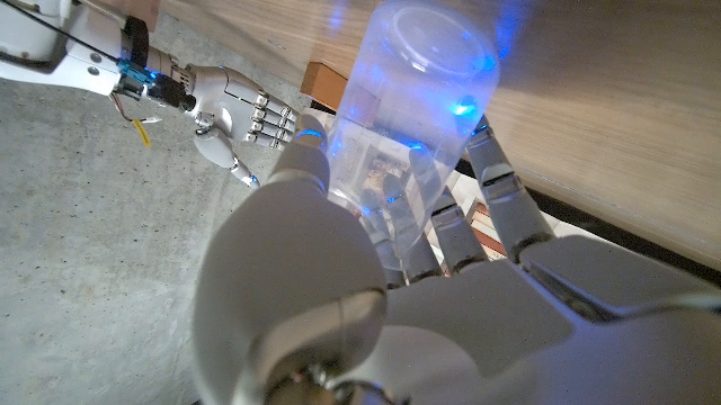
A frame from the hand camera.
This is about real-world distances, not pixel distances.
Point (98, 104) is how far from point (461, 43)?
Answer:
~32.6 in
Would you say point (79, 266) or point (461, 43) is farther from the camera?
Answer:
point (79, 266)
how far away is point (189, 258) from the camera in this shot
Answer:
~36.7 in
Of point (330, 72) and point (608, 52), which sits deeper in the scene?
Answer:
point (330, 72)
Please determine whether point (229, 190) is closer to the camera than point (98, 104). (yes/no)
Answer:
no
